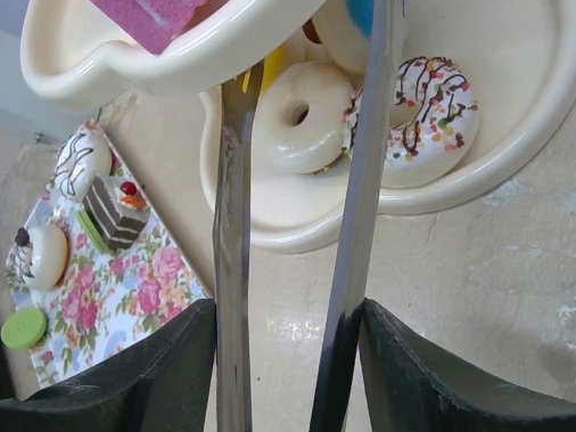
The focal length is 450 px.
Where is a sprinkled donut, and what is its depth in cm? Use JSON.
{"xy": [434, 105], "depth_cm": 21.1}
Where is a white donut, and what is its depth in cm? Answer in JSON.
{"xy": [304, 117], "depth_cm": 27.9}
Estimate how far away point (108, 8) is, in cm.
13.0
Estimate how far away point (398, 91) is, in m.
0.225
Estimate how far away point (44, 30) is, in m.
0.229
